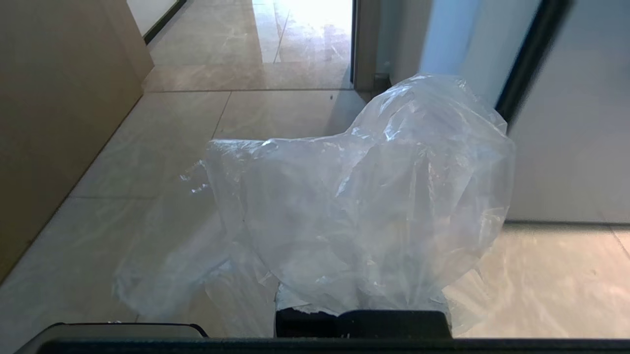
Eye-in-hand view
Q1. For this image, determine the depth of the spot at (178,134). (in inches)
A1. about 48.1 inches

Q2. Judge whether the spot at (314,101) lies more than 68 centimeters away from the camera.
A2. yep

